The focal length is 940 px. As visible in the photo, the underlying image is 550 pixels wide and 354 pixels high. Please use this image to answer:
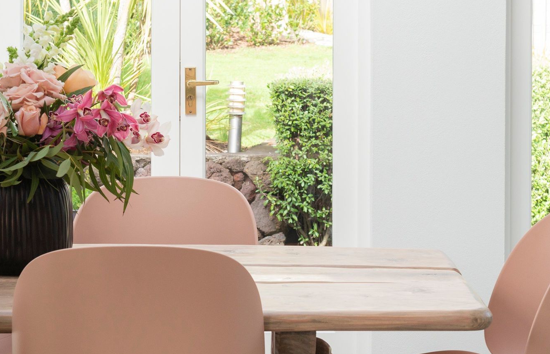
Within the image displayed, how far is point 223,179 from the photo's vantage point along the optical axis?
3624 mm

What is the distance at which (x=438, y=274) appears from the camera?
208 cm

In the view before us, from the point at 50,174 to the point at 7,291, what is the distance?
0.28 metres

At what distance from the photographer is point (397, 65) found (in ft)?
11.3

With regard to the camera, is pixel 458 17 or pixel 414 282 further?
pixel 458 17

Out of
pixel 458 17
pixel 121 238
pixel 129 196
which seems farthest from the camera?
pixel 458 17

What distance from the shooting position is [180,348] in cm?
159

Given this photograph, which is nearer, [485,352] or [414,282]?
[414,282]

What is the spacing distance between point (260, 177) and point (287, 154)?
137mm

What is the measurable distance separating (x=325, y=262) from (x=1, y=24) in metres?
1.96

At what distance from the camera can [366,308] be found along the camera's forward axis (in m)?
1.69

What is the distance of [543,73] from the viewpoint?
356 cm

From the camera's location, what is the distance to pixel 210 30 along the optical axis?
3597mm

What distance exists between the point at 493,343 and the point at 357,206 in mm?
1252

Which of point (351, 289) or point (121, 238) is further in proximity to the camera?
point (121, 238)

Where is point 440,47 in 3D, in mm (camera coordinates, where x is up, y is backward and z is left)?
(471, -3429, -597)

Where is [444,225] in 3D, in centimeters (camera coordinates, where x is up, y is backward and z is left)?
(-18, -344, -62)

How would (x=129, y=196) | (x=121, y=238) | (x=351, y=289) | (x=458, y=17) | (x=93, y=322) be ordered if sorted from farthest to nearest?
1. (x=458, y=17)
2. (x=121, y=238)
3. (x=129, y=196)
4. (x=351, y=289)
5. (x=93, y=322)

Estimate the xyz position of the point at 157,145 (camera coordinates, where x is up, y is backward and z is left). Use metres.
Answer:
(0.07, -2.04, 0.26)

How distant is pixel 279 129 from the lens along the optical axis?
3635mm

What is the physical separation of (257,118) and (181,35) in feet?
1.42

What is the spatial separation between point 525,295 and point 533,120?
1368mm

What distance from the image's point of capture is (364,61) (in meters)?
3.55
